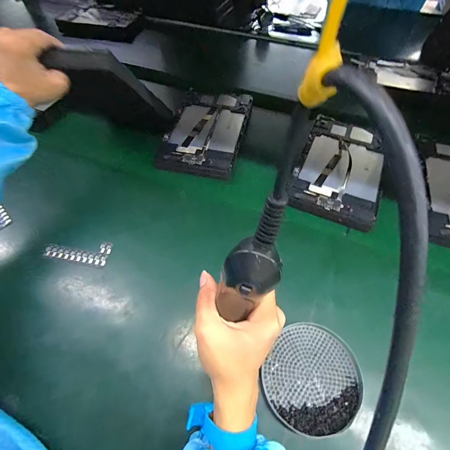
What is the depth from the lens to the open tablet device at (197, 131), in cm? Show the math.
Edges: (221, 94), (192, 175)
True size across the view ≈ 17.4 cm
Apparent size = √((221 − 192)² + (175 − 94)²) = 86 px
Focal length ≈ 260 px
Distance = focal length × true size / apparent size = 260 × 17.4 / 86 = 52.6 cm
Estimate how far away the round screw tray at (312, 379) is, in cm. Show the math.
Edges: (312, 322), (312, 438)
True size across the view ≈ 13.6 cm
Apparent size = 438 − 322 = 116 px
Distance = focal length × true size / apparent size = 260 × 13.6 / 116 = 30.5 cm
